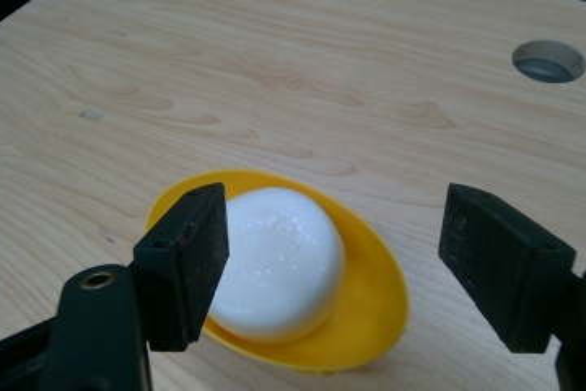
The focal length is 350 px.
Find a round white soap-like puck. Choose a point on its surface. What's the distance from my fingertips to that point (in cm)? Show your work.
Where the fingertips would meet: pixel (333, 222), depth ≈ 11.2 cm
Round white soap-like puck: pixel (275, 294), depth ≈ 13.5 cm
Ahead = object depth - fingertip depth = 13.5 - 11.2 = 2.3 cm
Right of the fingertips ≈ -2.0 cm
Down from the fingertips ≈ 2.9 cm
Straight-line distance = sqrt(ahead^2 + right^2 + down^2) = sqrt(2.3^2 + (-2.0)^2 + 2.9^2) = 4.2 cm
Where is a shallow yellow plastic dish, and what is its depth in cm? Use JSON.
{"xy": [362, 329], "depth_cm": 14.1}
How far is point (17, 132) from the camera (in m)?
0.298
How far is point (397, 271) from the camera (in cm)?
14.0
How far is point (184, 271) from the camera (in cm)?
7.3
